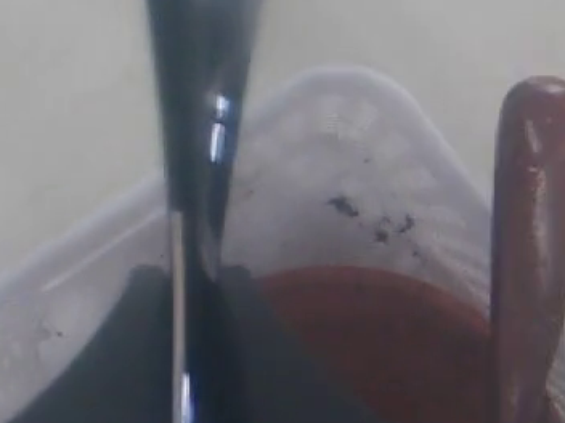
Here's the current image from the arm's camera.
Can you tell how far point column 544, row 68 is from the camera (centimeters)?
25 cm.
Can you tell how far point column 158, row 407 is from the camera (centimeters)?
8 cm.
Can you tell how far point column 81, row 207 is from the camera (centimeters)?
26 cm.
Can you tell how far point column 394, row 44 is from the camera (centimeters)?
25 cm.
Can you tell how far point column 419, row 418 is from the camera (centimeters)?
21 cm.
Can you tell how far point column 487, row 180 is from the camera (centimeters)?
25 cm.
